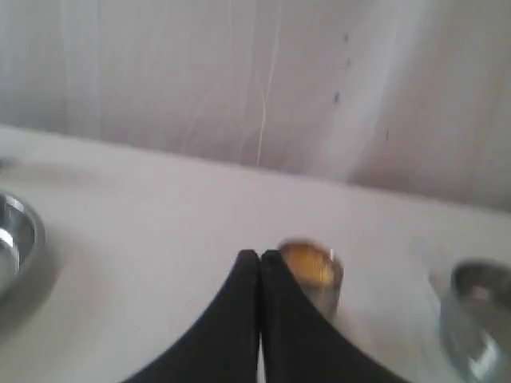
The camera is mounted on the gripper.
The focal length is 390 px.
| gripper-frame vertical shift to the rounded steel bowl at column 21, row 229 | down by 134 millimeters |
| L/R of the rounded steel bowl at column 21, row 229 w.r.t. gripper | left |
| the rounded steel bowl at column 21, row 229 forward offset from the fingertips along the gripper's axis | 279 millimeters |
